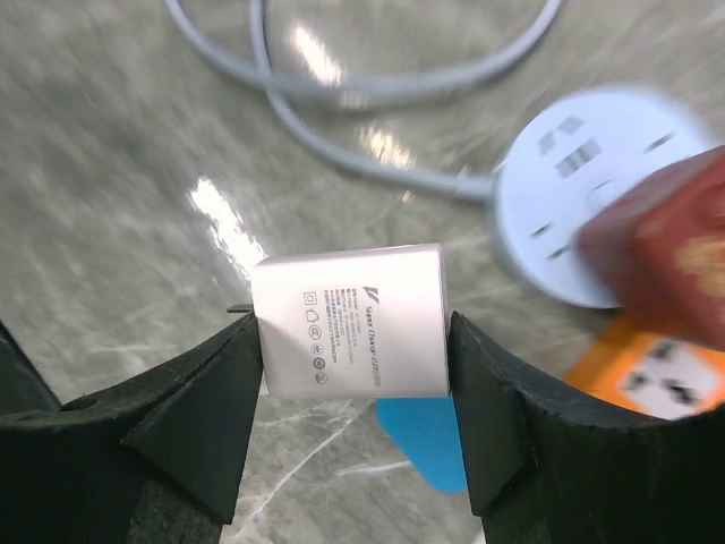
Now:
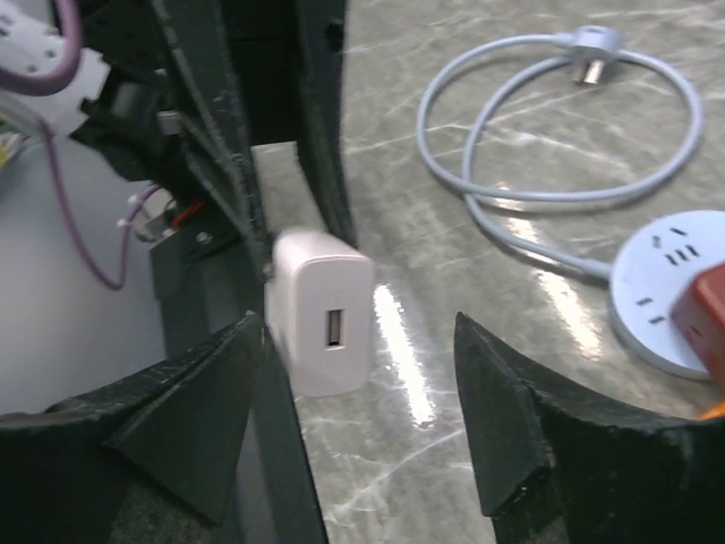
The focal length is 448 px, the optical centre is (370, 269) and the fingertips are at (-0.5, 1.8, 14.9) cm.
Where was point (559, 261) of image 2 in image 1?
[422, 182]
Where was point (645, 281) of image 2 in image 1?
[540, 202]
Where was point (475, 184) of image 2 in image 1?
[278, 73]
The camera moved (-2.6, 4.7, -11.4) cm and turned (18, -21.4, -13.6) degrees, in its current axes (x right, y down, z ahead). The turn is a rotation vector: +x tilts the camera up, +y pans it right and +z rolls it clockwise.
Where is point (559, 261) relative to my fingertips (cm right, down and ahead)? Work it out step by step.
Match in image 1: (422, 182)
Lens distortion: small
Corrected for the turn = (422, 182) rotated by (-18, 21.4, 13.6) degrees = (612, 361)
Parallax in y = 361 − 261 = 100 px
Pixels from centre = 361 − 269 = 92 px
Depth = (focal length × move down − pixels from centre × move ahead) / parallax = (448 × 4.7 − 92 × (-11.4)) / 100 = (2105.6 − (-1048.8)) / 100 = 3154.4 / 100 = 31.5 cm
Right of the camera = (x − centre x) × depth / focal length = (559 − 370) × 31.5 / 448 = 13.3 cm
Down from the camera = (y − centre y) × depth / focal length = (261 − 269) × 31.5 / 448 = -0.6 cm
Offset = (right, down, depth) − fingertips = (13.3, -0.6, 31.5) − (-0.5, 1.8, 14.9) = (13.8, -2.4, 16.6) cm
Between the fingers? no
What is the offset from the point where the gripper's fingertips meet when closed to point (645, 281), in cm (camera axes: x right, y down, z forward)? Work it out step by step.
Match in image 1: (540, 202)
Lens distortion: small
Corrected for the turn = (540, 202) rotated by (-18, 21.4, 13.6) degrees = (778, 424)
Parallax in y = 424 − 281 = 143 px
Pixels from centre = 424 − 269 = 155 px
Depth = (focal length × move down − pixels from centre × move ahead) / parallax = (448 × 4.7 − 155 × (-11.4)) / 143 = (2105.6 − (-1767)) / 143 = 3872.6 / 143 = 27.1 cm
Right of the camera ≈ 16.8 cm
Down from the camera ≈ 0.7 cm
Offset = (right, down, depth) − fingertips = (16.8, 0.7, 27.1) − (-0.5, 1.8, 14.9) = (17.3, -1.1, 12.2) cm
Between the fingers? no
